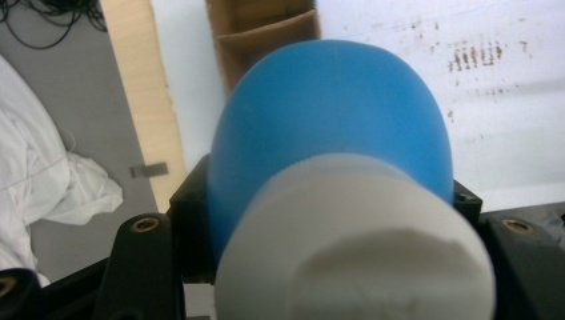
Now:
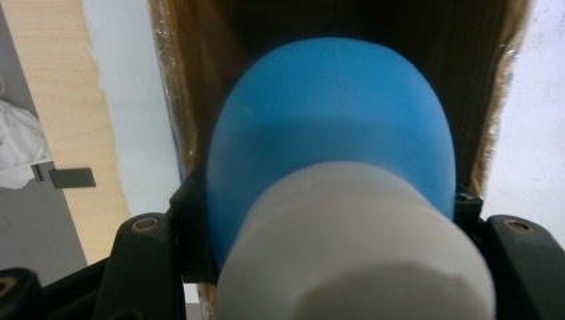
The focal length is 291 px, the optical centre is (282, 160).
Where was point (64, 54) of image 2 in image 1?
[152, 96]
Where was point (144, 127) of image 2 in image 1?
[198, 130]
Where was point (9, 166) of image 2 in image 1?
[78, 205]
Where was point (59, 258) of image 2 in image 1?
hidden
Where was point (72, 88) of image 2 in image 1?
[156, 115]
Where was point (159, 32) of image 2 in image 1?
[219, 69]
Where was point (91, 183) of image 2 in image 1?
[166, 171]
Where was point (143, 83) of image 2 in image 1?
[196, 105]
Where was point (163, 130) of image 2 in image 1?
[208, 130]
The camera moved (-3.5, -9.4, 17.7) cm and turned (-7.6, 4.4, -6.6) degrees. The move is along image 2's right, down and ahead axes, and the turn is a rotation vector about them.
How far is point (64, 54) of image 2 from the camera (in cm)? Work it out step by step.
Same point in image 1: (152, 96)
Lens distortion: small
Without the rotation = (152, 96) rotated by (7.6, -4.4, 6.6) degrees = (129, 33)
Shift in x = 129 - 64 = 65 px
Pixels from centre = 129 - 282 = -153 px
Depth = (focal length · move right - pixels from centre · move ahead) / shift = (291 · (-3.5) - (-153) · 17.7) / 65 = (-1018.5 - (-2708.1)) / 65 = 1689.6 / 65 = 26.0 cm
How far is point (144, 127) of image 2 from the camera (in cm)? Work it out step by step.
Same point in image 1: (198, 130)
Lens distortion: small
Without the rotation = (198, 130) rotated by (7.6, -4.4, 6.6) degrees = (177, 78)
Shift in y = 78 - 127 = -49 px
Pixels from centre = 78 - 160 = -82 px
Depth = (focal length · move down - pixels from centre · move ahead) / shift = (291 · (-9.4) - (-82) · 17.7) / (-49) = (-2735.4 - (-1451.4)) / (-49) = -1284 / (-49) = 26.2 cm
